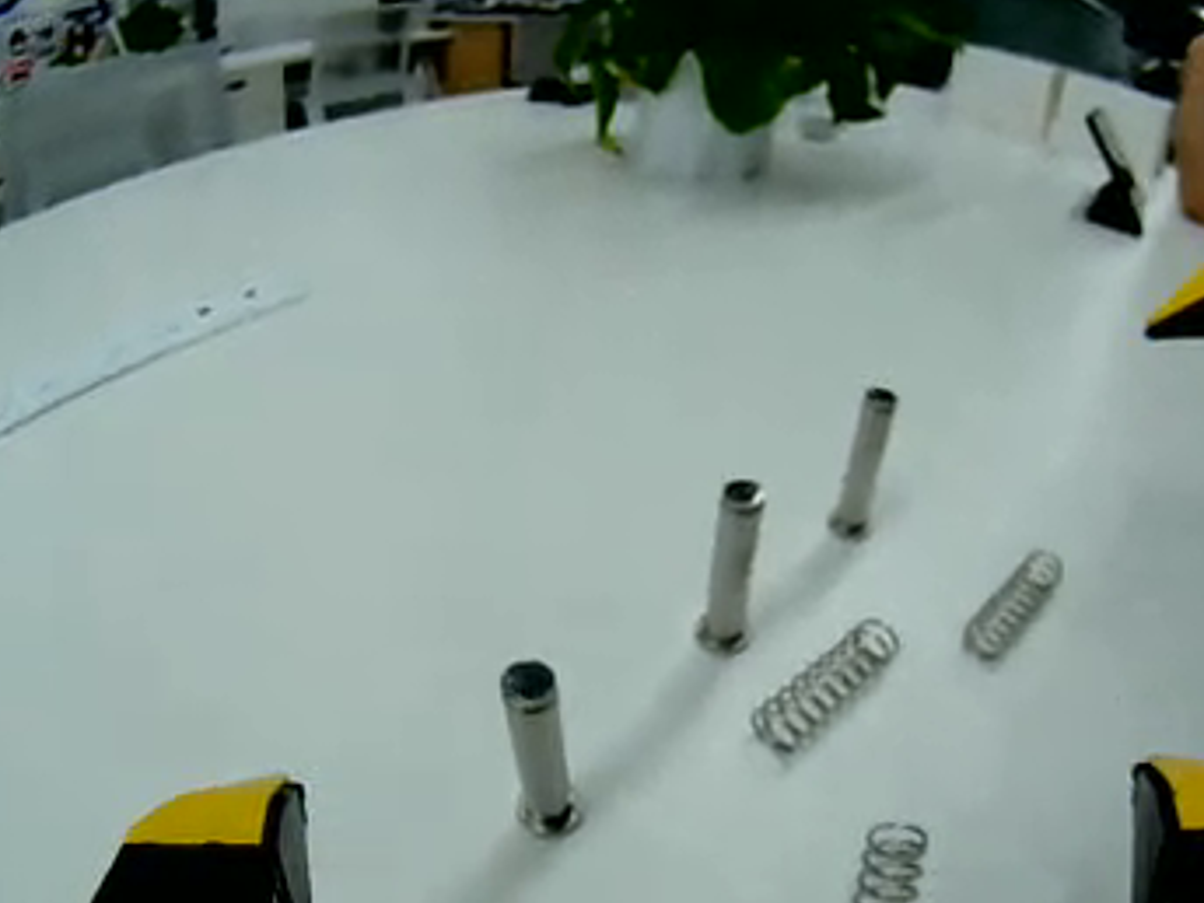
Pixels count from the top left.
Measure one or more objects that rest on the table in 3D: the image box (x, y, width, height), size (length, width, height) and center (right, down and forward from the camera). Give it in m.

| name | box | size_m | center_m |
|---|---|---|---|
| silver metal pin | [500, 662, 84, 174] | [0.013, 0.010, 0.061] | [-0.015, 0.072, 0.162] |
| silver metal pin | [696, 480, 67, 174] | [0.013, 0.013, 0.059] | [0.036, 0.036, 0.213] |

